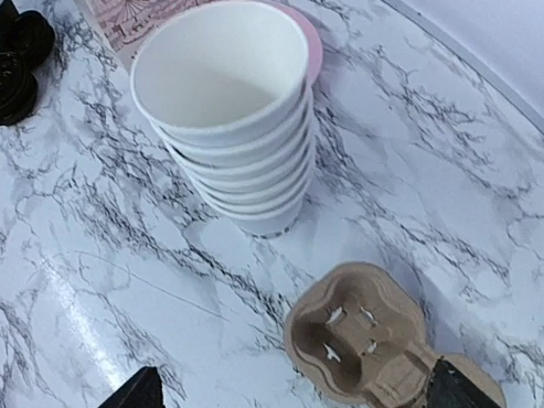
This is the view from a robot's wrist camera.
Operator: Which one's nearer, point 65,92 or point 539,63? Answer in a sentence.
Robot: Point 539,63 is in front.
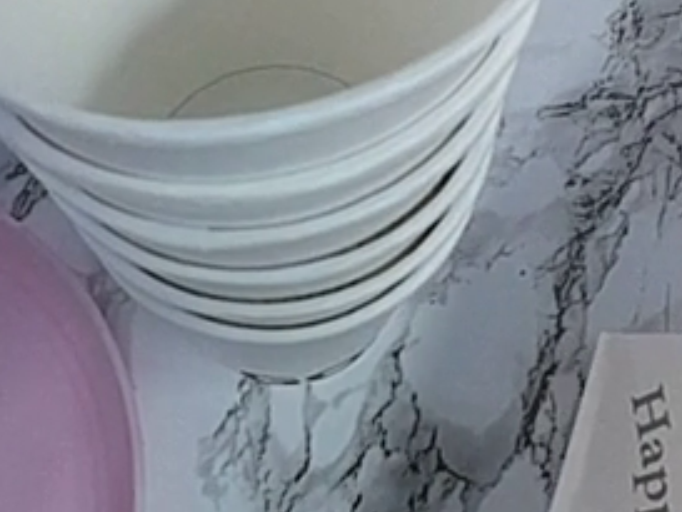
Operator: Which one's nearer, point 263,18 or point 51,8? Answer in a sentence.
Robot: Point 51,8 is in front.
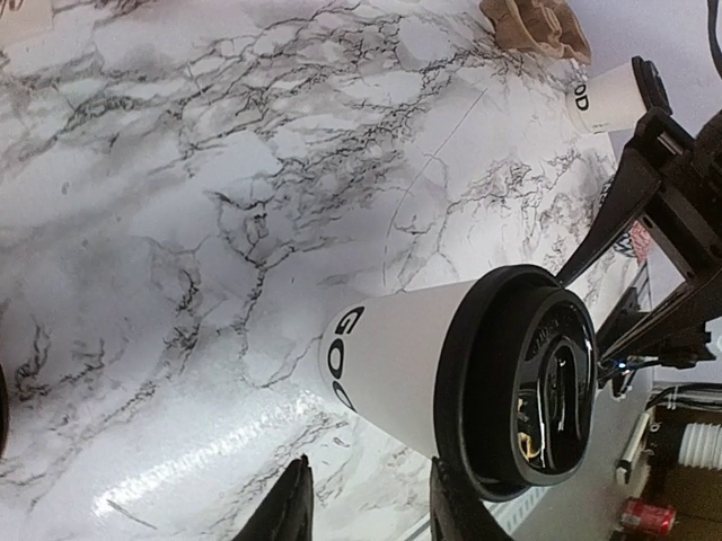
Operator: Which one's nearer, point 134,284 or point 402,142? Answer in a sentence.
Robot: Point 134,284 is in front.
